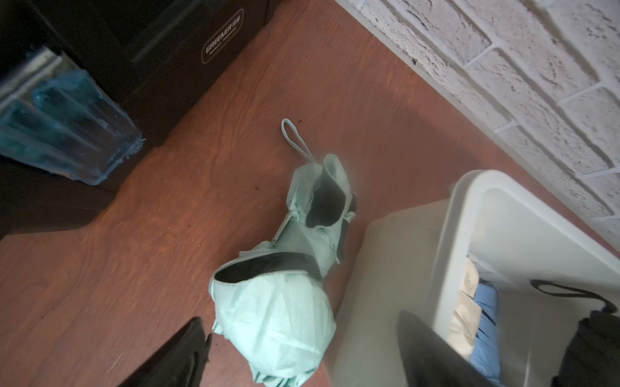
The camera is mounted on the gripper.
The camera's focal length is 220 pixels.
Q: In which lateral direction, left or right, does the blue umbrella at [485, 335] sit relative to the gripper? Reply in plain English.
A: Hmm, right.
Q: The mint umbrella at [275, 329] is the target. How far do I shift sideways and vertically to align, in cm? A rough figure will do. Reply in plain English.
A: Shift it 2cm left and 6cm down.
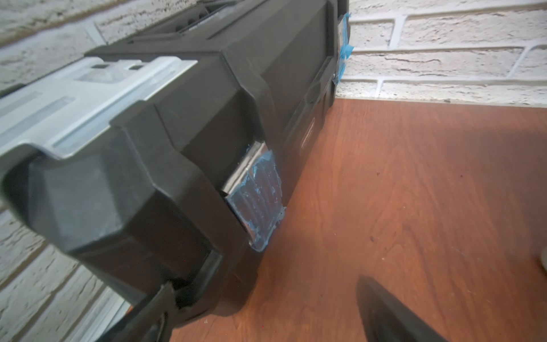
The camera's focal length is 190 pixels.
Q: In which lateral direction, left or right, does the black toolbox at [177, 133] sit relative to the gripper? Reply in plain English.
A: Hmm, left.
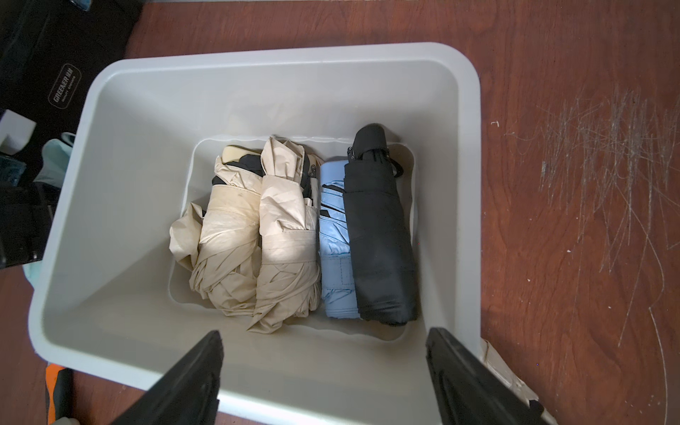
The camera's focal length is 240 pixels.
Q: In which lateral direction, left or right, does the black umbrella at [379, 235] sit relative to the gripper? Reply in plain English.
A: Hmm, right.
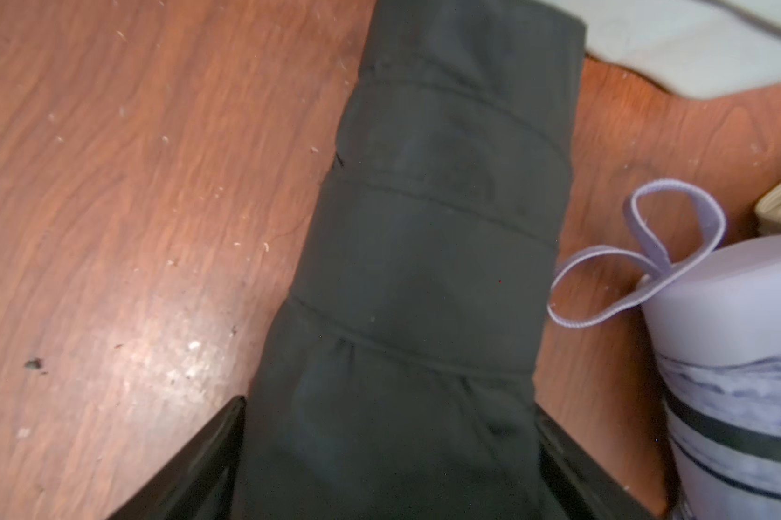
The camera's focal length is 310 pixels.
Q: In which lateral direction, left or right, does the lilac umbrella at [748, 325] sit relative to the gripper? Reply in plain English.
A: Hmm, right.
